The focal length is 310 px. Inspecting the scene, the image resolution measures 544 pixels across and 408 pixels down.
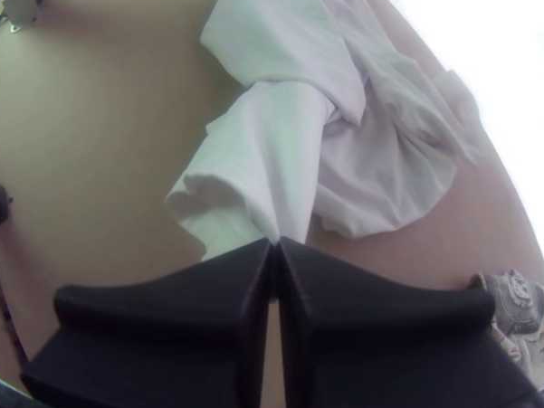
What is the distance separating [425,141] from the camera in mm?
381

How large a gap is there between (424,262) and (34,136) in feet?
1.681

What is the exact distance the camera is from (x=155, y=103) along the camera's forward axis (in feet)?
1.111

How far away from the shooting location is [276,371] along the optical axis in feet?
0.896

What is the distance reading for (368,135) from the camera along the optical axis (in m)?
0.368

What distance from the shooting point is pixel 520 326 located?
289 mm

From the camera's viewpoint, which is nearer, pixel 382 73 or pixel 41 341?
pixel 41 341

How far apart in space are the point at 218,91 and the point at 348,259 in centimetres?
25.2

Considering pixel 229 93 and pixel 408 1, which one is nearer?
pixel 229 93

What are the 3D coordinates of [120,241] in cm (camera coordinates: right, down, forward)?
(-15.4, 4.3, 29.1)

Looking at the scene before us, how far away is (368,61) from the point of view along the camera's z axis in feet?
1.190

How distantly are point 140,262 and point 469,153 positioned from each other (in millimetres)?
440

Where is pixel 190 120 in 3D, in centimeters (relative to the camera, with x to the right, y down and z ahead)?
(-9.5, -9.5, 34.3)

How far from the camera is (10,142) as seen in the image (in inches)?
11.05

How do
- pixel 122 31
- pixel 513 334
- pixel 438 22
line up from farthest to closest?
pixel 438 22 > pixel 122 31 > pixel 513 334

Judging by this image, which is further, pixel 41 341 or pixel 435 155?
pixel 435 155

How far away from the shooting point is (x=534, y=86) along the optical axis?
0.455 meters

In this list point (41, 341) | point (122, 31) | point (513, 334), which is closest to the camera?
point (41, 341)

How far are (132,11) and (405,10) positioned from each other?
618mm

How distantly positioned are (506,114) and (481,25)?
210 mm

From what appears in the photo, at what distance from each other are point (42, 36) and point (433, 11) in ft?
2.648

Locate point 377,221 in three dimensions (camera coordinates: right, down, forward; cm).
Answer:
(11.9, 2.1, 34.0)

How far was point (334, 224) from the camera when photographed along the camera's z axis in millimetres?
330
